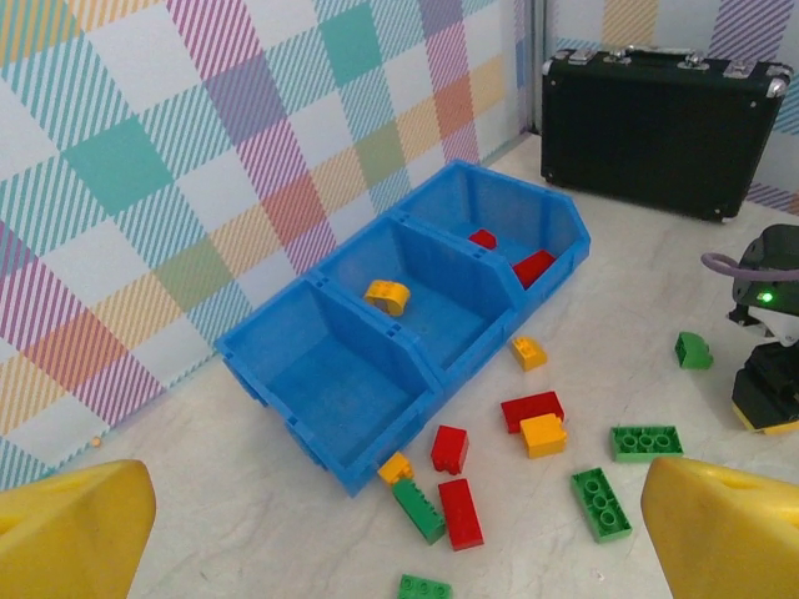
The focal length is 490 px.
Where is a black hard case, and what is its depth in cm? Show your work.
Position in the image: (647, 125)
Edges: (544, 111), (765, 144)
Size in the image = √((765 − 544)² + (144 − 111)²) = 223 px
Real size ≈ 29.0 cm
Depth = focal length × real size ÷ size in the image = 490 × 29.0 ÷ 223 = 63.7 cm
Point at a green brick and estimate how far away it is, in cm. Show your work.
Position in the image: (608, 523)
Edges: (584, 512), (615, 499)
Size in the image = √((615 − 584)² + (512 − 499)²) = 34 px
Real size ≈ 3.2 cm
Depth = focal length × real size ÷ size in the image = 490 × 3.2 ÷ 34 = 46.1 cm
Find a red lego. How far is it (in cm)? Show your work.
Position in the image: (451, 446)
Edges: (444, 470), (454, 429)
Size in the image = √((454 − 444)² + (470 − 429)²) = 42 px
Real size ≈ 4.5 cm
Depth = focal length × real size ÷ size in the image = 490 × 4.5 ÷ 42 = 52.5 cm
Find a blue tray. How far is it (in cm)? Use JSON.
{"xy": [356, 377], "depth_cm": 65.8}
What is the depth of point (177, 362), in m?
0.731
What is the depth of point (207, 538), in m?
0.550
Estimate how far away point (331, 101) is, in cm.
70.4
